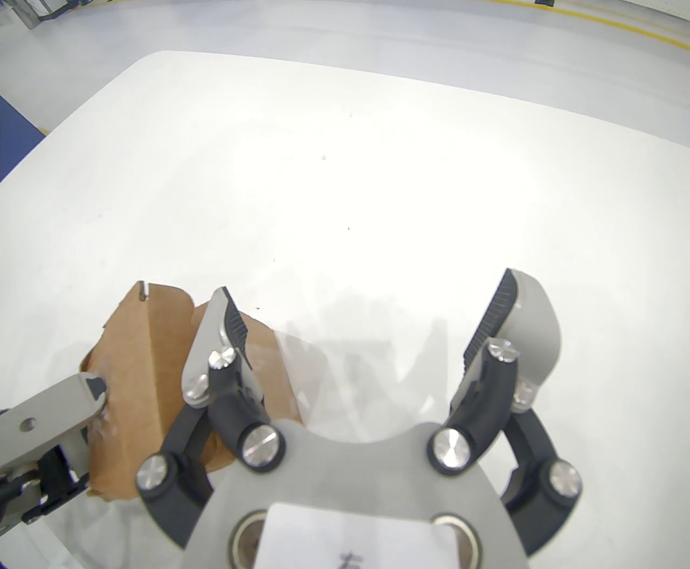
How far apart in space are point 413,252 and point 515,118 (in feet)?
0.755

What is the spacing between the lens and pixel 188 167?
0.311 metres

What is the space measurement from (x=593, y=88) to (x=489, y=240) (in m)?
1.877

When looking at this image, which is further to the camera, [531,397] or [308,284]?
[308,284]

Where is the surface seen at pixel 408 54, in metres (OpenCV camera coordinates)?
(0.331, -1.378, 1.617)

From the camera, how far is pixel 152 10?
2.585 metres

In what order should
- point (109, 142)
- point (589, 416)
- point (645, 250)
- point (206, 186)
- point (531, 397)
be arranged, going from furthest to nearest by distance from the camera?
1. point (109, 142)
2. point (206, 186)
3. point (645, 250)
4. point (589, 416)
5. point (531, 397)

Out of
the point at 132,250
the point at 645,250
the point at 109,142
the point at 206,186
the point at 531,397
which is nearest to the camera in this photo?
the point at 531,397

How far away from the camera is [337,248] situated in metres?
0.244

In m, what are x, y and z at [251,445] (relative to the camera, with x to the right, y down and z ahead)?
(-0.023, 0.039, 0.054)

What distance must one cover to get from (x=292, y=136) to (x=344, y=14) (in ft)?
8.176

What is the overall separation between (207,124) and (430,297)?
0.380 metres

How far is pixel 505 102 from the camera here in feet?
1.063

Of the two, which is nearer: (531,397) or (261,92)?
(531,397)

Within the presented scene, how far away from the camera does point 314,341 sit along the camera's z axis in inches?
8.12

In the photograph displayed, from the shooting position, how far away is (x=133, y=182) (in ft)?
1.008

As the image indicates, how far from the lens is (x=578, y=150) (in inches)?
11.02

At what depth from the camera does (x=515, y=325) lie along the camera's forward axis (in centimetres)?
7.8

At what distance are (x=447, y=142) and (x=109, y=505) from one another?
452 millimetres

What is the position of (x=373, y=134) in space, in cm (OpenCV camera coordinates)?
(2.2, -16.4, 31.3)

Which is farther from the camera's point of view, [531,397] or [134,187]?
[134,187]

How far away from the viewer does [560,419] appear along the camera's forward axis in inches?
6.73

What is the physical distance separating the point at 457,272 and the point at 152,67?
0.657 meters
